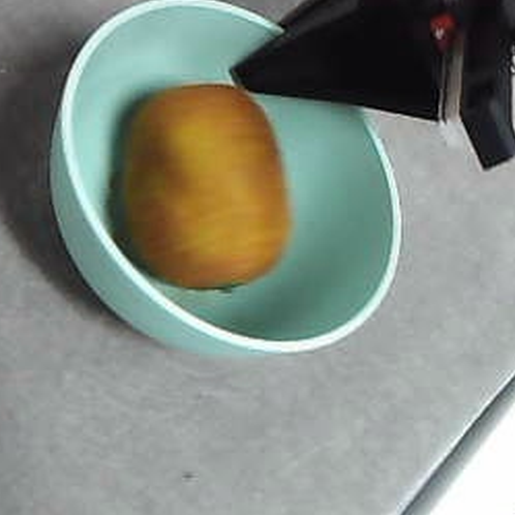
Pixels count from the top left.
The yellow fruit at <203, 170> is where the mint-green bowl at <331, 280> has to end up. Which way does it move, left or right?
left
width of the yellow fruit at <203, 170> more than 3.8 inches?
no
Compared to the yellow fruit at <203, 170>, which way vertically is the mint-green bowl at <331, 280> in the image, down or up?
down
